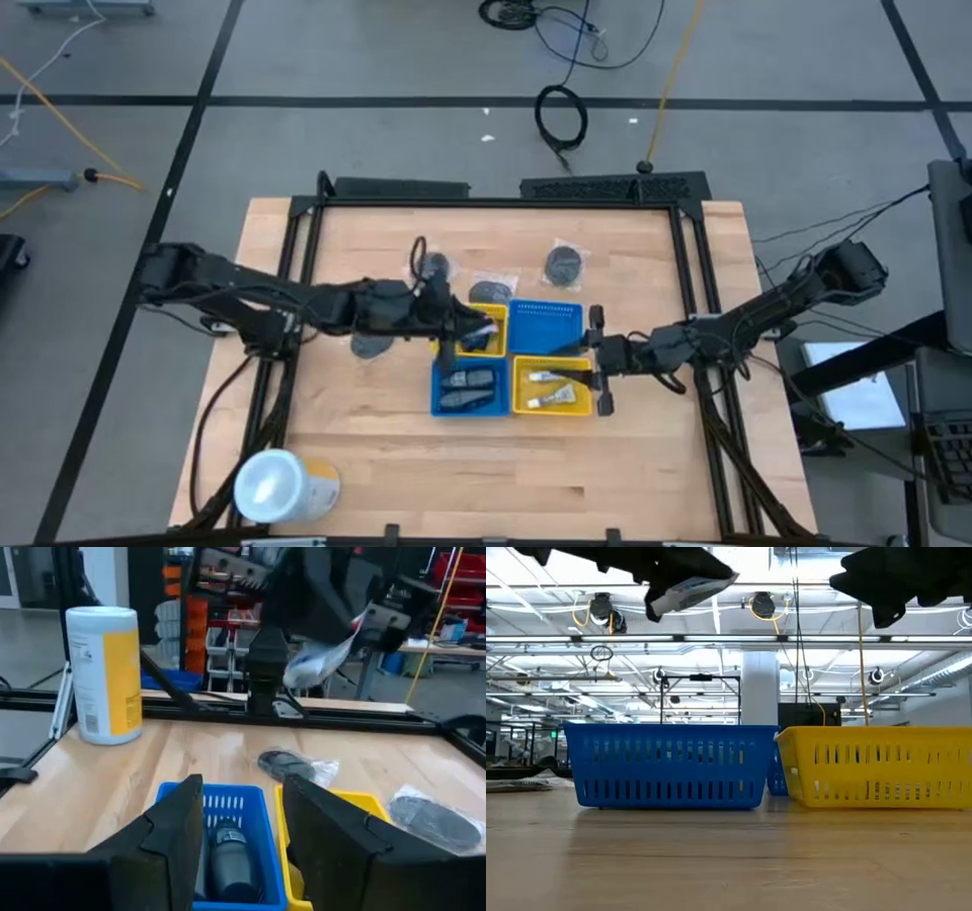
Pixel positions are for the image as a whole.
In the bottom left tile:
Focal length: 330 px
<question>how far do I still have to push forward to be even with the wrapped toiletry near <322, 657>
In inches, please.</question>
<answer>4.4 in or so.</answer>
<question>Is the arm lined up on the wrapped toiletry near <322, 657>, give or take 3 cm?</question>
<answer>no</answer>
